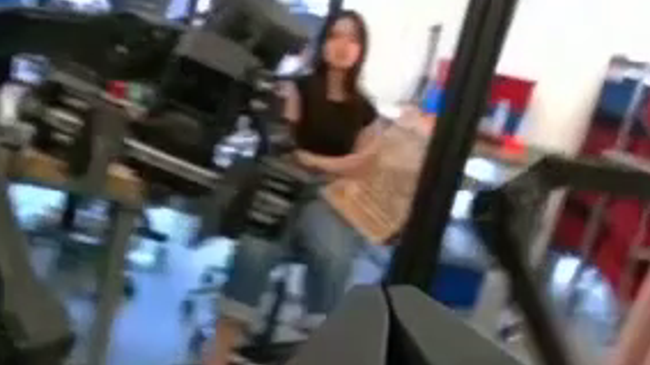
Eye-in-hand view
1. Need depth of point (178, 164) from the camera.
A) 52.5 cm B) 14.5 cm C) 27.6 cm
A) 52.5 cm
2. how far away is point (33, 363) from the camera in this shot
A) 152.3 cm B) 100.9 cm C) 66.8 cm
C) 66.8 cm
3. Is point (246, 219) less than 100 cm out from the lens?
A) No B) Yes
B) Yes
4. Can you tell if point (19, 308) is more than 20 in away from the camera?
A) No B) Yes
B) Yes
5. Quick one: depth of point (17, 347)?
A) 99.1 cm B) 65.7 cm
B) 65.7 cm
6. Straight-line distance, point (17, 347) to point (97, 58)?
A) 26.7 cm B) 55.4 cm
A) 26.7 cm
